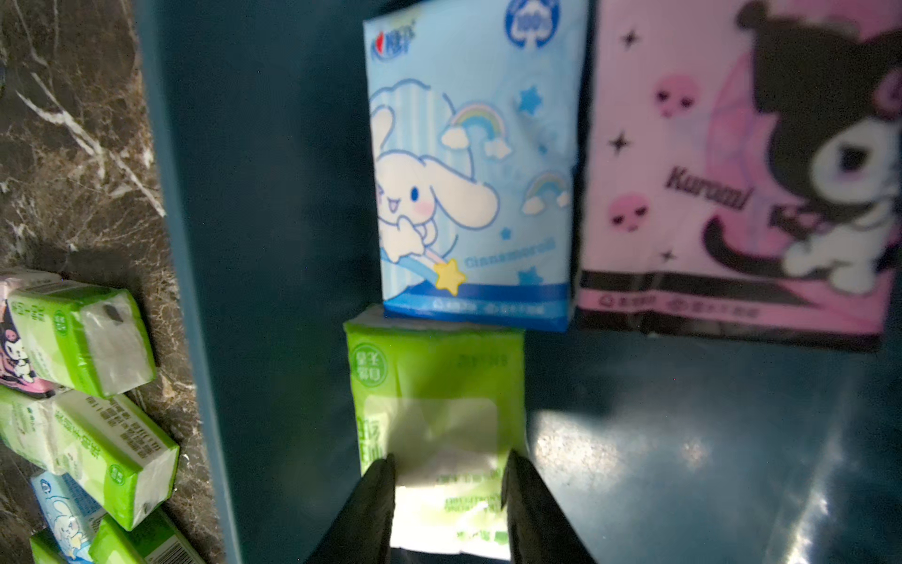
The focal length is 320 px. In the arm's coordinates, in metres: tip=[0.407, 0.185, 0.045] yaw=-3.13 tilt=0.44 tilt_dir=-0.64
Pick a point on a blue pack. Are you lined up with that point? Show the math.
Blue pack: pixel (468, 171)
Going straight down, the gripper lands at: (448, 470)
Gap right in the picture ≈ 0.006 m
Gap up in the picture ≈ 0.079 m
Picture right, in the arm's axes = (cos(yaw), sin(yaw)) = (cos(-3.13), sin(-3.13)) = (-1.000, -0.012)
Picture up, in the arm's axes = (-sin(yaw), cos(yaw)) = (0.012, -1.000)
Move = gap right · picture right + gap up · picture up = 0.006 · (-1.000, -0.012) + 0.079 · (0.012, -1.000) = (-0.005, -0.079) m
Goal = tip + move = (0.407, 0.185) + (-0.005, -0.079) = (0.402, 0.106) m
Distance to move = √((-0.005)² + (-0.079)²) = 0.079 m
Lined up (within 0.02 m)? 0.079 ≥ 0.02, so no
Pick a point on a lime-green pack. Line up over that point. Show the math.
Lime-green pack: pixel (433, 382)
Going straight down, the gripper lands at: (448, 470)
Gap right in the picture ≈ -0.002 m
Gap up in the picture ≈ 0.029 m
Picture right, in the arm's axes = (cos(yaw), sin(yaw)) = (cos(-3.13), sin(-3.13)) = (-1.000, -0.012)
Picture up, in the arm's axes = (-sin(yaw), cos(yaw)) = (0.012, -1.000)
Move = gap right · picture right + gap up · picture up = -0.002 · (-1.000, -0.012) + 0.029 · (0.012, -1.000) = (0.002, -0.029) m
Goal = tip + move = (0.407, 0.185) + (0.002, -0.029) = (0.409, 0.156) m
Distance to move = √(0.002² + (-0.029)²) = 0.029 m
Lined up before the move (within 0.02 m)? 0.029 ≥ 0.02, so no
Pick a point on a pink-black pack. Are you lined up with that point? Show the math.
Pink-black pack: pixel (732, 171)
Going straight down, the gripper lands at: (448, 470)
Gap right in the picture ≈ 0.056 m
Gap up in the picture ≈ 0.077 m
Picture right, in the arm's axes = (cos(yaw), sin(yaw)) = (cos(-3.13), sin(-3.13)) = (-1.000, -0.012)
Picture up, in the arm's axes = (-sin(yaw), cos(yaw)) = (0.012, -1.000)
Move = gap right · picture right + gap up · picture up = 0.056 · (-1.000, -0.012) + 0.077 · (0.012, -1.000) = (-0.055, -0.078) m
Goal = tip + move = (0.407, 0.185) + (-0.055, -0.078) = (0.352, 0.107) m
Distance to move = √((-0.055)² + (-0.078)²) = 0.095 m
Lined up (within 0.02 m)? 0.095 ≥ 0.02, so no
